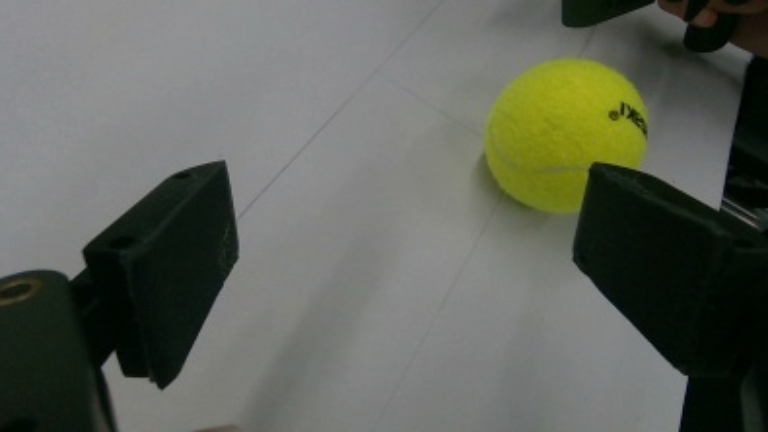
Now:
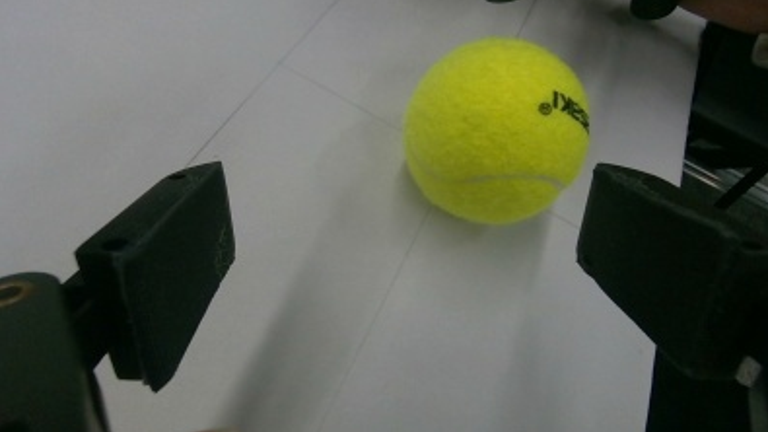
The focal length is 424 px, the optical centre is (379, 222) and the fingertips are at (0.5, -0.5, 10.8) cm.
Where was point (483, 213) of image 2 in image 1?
[553, 199]
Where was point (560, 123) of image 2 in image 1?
[625, 128]
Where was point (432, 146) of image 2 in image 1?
[516, 142]
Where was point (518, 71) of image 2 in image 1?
[592, 84]
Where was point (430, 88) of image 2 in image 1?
[516, 95]
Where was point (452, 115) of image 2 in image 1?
[535, 117]
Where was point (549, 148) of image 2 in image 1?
[615, 147]
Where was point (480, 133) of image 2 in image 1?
[559, 132]
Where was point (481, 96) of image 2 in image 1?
[561, 102]
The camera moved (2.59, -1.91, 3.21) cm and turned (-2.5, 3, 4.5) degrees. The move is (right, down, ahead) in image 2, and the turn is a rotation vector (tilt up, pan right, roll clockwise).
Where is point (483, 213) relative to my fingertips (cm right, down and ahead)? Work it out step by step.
Same point in image 1: (553, 199)
Lens distortion: small
With the camera's turn undone = (553, 199) rotated by (2.5, -3, -4.5) degrees = (525, 169)
Parallax in y = 169 - 213 = -44 px
Pixels from centre = 169 - 222 = -53 px
Depth = (focal length · move down - pixels from centre · move ahead) / parallax = (424 · (-1.91) - (-53) · 3.21) / (-44) = (-809.84 - (-170.13)) / (-44) = -639.71 / (-44) = 14.5 cm
Right of the camera = (x - centre x) · depth / focal length = (483 - 379) · 14.5 / 424 = 3.6 cm
Down from the camera = (y - centre y) · depth / focal length = (213 - 222) · 14.5 / 424 = -0.3 cm
Offset = (right, down, depth) - fingertips = (3.6, -0.3, 14.5) - (0.5, -0.5, 10.8) = (3.1, 0.2, 3.7) cm
If I closed now, would that point be between the fingertips? no
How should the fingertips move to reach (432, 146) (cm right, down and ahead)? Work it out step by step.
Same point in image 1: (516, 142)
Lens distortion: small
With the camera's turn undone = (516, 142) rotated by (2.5, -3, -4.5) degrees = (486, 114)
Parallax in x = 486 - 432 = 54 px
Pixels from centre = 486 - 379 = 107 px
Depth = (focal length · move right - pixels from centre · move ahead) / parallax = (424 · 2.59 - 107 · 3.21) / 54 = (1098.16 - 343.47) / 54 = 754.69 / 54 = 14.0 cm
Right of the camera = (x - centre x) · depth / focal length = (432 - 379) · 14.0 / 424 = 1.8 cm
Down from the camera = (y - centre y) · depth / focal length = (146 - 222) · 14.0 / 424 = -2.5 cm
Offset = (right, down, depth) - fingertips = (1.8, -2.5, 14.0) - (0.5, -0.5, 10.8) = (1.3, -2.0, 3.2) cm
If I closed now, would that point be between the fingertips? no
